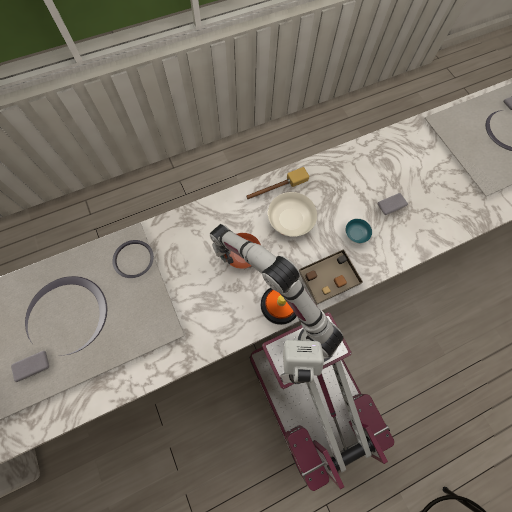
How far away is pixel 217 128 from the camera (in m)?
2.906

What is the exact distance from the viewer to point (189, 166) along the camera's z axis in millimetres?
2932

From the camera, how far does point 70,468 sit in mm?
2145

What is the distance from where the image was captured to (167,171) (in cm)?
291.0

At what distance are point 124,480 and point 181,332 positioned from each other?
132.2 cm

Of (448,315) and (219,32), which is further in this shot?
(448,315)

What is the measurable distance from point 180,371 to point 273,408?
2.822ft

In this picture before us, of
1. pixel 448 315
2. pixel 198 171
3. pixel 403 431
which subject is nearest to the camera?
pixel 403 431

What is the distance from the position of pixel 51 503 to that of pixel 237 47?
3.089 meters

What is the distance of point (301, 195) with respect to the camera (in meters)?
1.704

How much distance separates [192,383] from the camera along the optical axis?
2334 mm

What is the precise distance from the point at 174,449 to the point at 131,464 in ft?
0.899

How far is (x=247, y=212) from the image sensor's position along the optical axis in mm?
1731

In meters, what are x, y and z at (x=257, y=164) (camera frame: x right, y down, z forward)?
(0.013, -0.785, 2.956)

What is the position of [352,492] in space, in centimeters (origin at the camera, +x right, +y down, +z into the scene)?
(59.8, 146.7, 213.7)

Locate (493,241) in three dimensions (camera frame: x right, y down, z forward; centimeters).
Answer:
(190.0, -11.6, 275.7)

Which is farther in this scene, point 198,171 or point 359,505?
point 198,171

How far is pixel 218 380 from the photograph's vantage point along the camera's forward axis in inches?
92.29

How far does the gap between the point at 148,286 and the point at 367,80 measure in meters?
2.846

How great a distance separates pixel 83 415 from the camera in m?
1.394

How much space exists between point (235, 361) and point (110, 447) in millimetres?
942

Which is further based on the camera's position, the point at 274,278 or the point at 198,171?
the point at 198,171

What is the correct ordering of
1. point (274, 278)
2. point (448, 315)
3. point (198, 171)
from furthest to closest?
point (198, 171), point (448, 315), point (274, 278)
